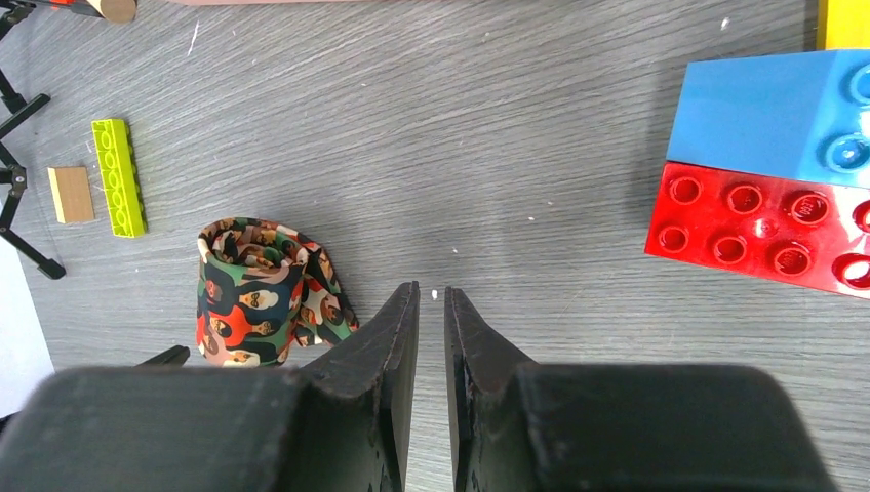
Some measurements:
**Against the wooden block at pixel column 71, row 187, is the red block at pixel column 759, row 226 positioned right or left in this shot?**
right

**If someone dragged the wooden block at pixel column 71, row 187 to the red block at pixel column 759, row 226, would that drag bring the object closer to the camera or farther from it?**
closer

